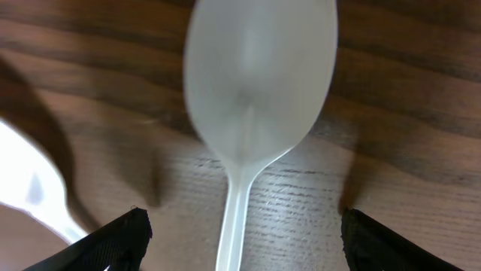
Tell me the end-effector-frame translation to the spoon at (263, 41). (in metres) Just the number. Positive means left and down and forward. [-0.007, -0.066, 0.005]
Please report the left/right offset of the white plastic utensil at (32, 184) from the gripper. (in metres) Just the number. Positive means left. 0.081
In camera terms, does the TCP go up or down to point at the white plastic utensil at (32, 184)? up
